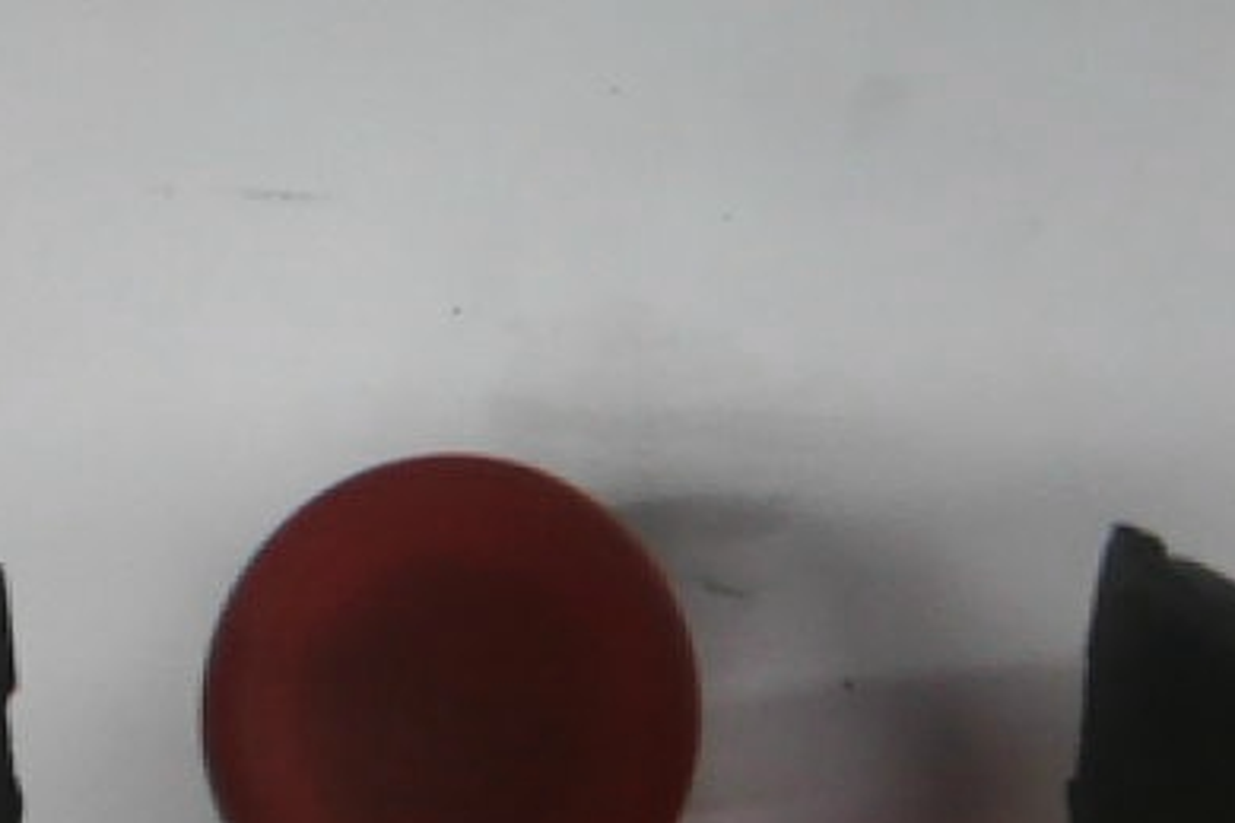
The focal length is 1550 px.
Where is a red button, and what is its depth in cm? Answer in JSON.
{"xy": [452, 710], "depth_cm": 11.9}
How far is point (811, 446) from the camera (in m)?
0.200
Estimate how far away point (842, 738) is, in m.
0.189
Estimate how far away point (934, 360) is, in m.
0.203
